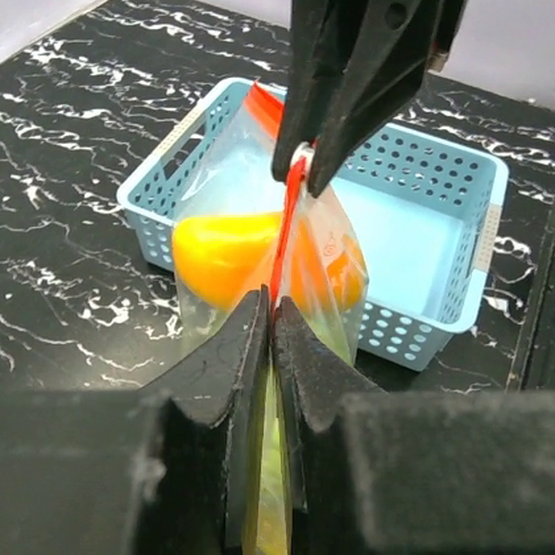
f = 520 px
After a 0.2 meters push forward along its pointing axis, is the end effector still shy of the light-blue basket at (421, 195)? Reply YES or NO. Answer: YES
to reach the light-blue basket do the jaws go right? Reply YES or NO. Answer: YES
